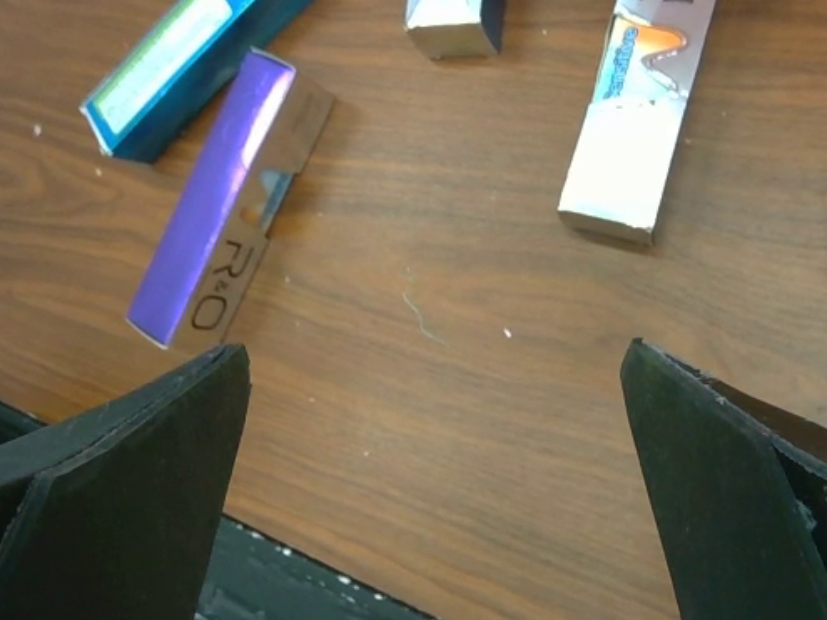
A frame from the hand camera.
Which is closer, the silver-white carton near [660, 49] or the purple carton near [216, 199], to the gripper fingertips?
silver-white carton
